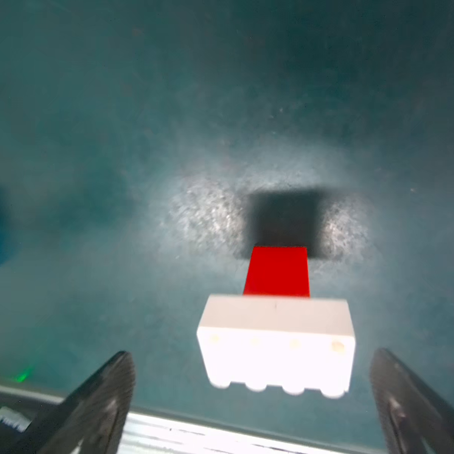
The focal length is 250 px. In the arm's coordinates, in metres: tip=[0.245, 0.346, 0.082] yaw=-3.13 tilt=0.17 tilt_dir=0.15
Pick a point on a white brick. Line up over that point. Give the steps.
White brick: pixel (274, 341)
Going straight down, the gripper lands at: (251, 334)
Gap right in the image ≈ 0.010 m
Gap up in the image ≈ -0.001 m
Image right, in the arm's axes = (cos(yaw), sin(yaw)) = (cos(-3.13), sin(-3.13)) = (-1.000, -0.012)
Image up, in the arm's axes = (-sin(yaw), cos(yaw)) = (0.012, -1.000)
Move = gap right × image right + gap up × image up = 0.010 × (-1.000, -0.012) + (-0.001) × (0.012, -1.000) = (-0.010, 0.001) m
New position = tip + move = (0.245, 0.346) + (-0.010, 0.001) = (0.235, 0.347) m
Distance to move = √((-0.010)² + 0.001²) = 0.010 m
Lined up before the move (within 0.02 m)? 0.010 < 0.02, so yes
